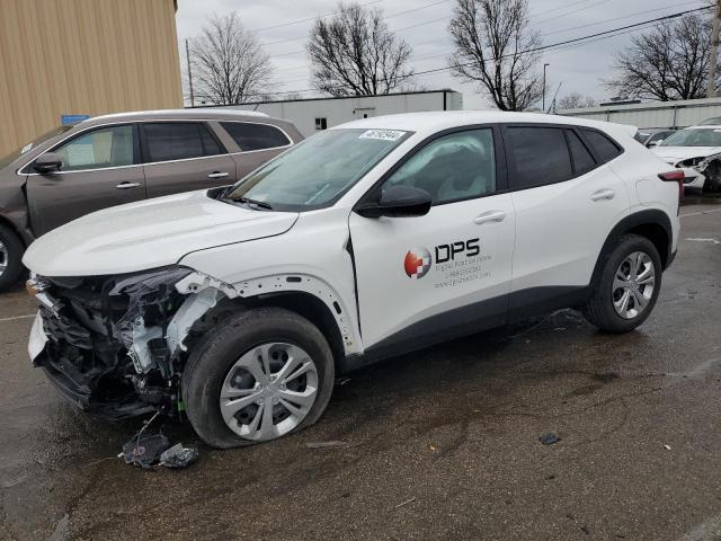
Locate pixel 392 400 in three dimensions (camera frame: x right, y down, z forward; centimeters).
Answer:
(20, 80, 373)

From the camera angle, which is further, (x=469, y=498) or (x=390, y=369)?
(x=390, y=369)

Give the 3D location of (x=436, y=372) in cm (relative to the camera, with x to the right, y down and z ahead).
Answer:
(52, 70, 416)

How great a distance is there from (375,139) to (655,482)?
241 centimetres

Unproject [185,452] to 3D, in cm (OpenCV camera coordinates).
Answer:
(-88, 92, 305)

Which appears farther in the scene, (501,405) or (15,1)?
(15,1)

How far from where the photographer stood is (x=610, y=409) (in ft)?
11.6

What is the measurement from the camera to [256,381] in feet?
9.98

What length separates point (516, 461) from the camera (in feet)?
9.88

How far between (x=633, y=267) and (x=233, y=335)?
10.4 ft

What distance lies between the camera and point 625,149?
4.59 m

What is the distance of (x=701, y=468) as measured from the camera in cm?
292

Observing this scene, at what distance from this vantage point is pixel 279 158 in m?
4.37

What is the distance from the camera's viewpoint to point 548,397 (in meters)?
3.73

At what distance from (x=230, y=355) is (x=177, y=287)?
41 centimetres

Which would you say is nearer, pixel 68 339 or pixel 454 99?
pixel 68 339

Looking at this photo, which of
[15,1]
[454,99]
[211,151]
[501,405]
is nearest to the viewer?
[501,405]

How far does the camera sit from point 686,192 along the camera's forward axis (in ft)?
48.0

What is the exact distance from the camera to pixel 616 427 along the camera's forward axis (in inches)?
131

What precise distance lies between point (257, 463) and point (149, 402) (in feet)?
2.00

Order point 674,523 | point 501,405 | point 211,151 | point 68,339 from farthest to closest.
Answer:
point 211,151 → point 501,405 → point 68,339 → point 674,523

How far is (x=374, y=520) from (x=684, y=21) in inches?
2525

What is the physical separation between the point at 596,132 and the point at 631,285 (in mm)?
1189
